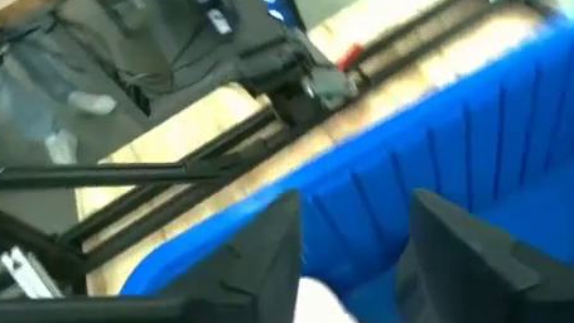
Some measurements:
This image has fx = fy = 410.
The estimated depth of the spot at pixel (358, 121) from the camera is 54.6 cm.
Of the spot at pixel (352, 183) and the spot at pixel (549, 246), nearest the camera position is the spot at pixel (352, 183).
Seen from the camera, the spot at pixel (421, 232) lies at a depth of 9.8 cm.
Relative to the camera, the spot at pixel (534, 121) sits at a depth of 33.6 cm.
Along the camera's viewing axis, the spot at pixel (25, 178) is 44.3 cm out.
